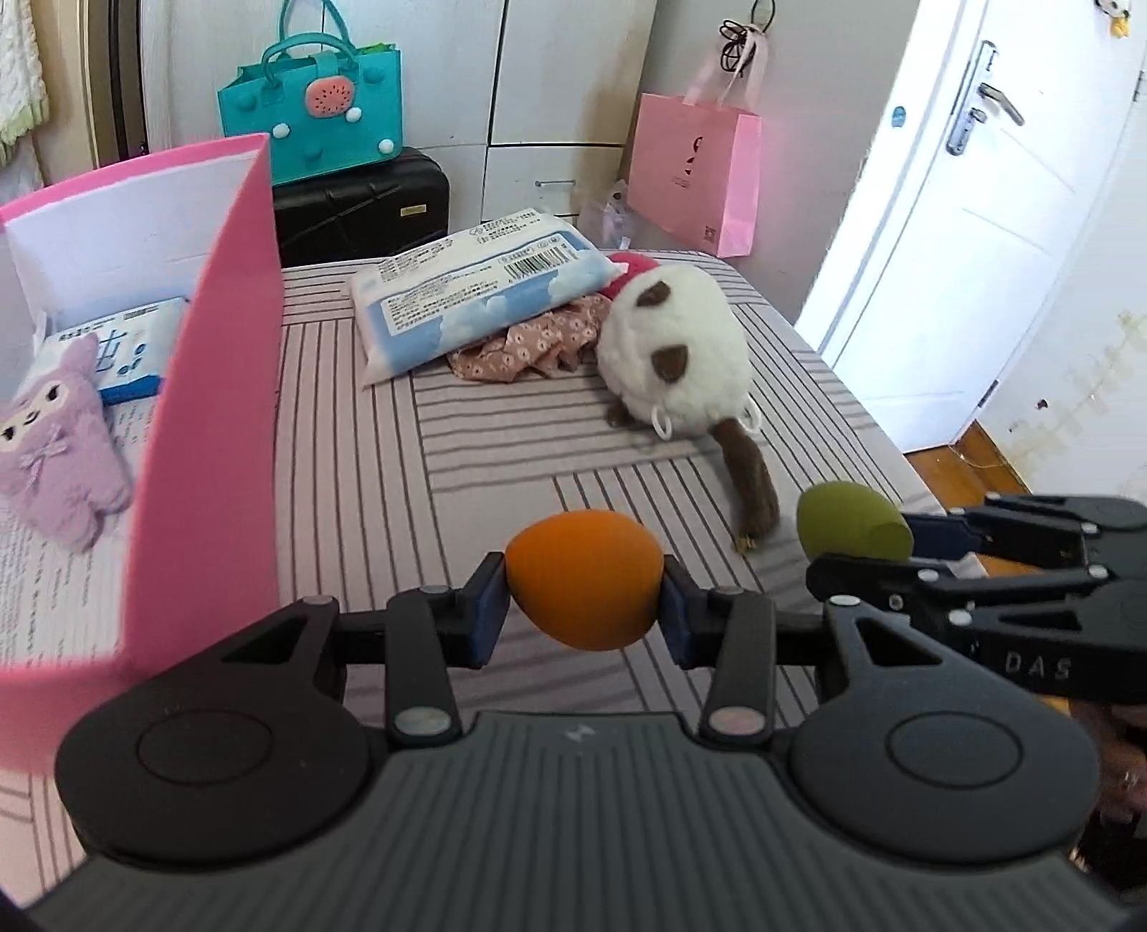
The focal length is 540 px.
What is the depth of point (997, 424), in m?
1.28
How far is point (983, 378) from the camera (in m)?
1.17
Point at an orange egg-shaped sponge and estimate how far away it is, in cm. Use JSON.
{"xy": [583, 574], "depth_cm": 13.4}
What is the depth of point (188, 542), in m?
0.10
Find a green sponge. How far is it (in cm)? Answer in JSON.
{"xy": [846, 519], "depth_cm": 18.2}
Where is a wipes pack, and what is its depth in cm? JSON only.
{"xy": [428, 302], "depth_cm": 26.5}
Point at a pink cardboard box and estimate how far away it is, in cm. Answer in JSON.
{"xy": [181, 221], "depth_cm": 23.0}
